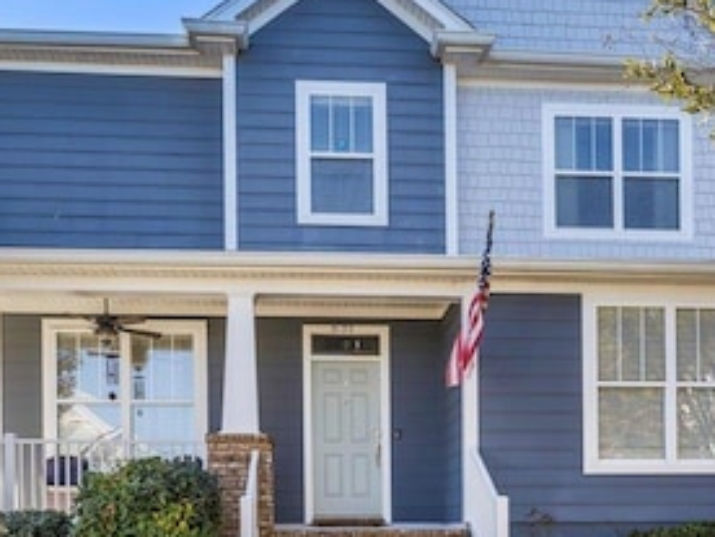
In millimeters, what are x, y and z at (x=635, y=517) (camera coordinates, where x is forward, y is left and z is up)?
(8920, -2851, -2549)

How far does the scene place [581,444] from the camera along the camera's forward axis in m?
9.01

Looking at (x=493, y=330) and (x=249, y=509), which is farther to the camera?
(x=493, y=330)

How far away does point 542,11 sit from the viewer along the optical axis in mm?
10884

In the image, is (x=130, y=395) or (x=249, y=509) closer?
(x=249, y=509)

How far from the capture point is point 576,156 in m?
10.2

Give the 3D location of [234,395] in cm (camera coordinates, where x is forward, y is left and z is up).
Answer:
(827, 115, -119)

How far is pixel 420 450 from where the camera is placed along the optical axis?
10.2 meters

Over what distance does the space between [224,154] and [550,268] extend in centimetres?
370

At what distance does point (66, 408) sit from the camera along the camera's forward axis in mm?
10134

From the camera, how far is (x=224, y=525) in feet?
26.0

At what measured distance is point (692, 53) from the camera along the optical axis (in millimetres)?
10004

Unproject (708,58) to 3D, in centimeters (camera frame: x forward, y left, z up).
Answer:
(990, -384, 228)

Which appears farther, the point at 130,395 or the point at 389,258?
the point at 130,395

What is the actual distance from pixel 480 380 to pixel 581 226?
2.26m

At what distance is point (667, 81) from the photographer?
692 cm

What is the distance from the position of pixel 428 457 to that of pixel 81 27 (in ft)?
20.0

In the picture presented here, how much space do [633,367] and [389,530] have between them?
3.05 meters

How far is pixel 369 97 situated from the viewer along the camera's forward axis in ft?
32.5

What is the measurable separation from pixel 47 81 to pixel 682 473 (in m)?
7.86

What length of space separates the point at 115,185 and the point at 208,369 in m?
2.34
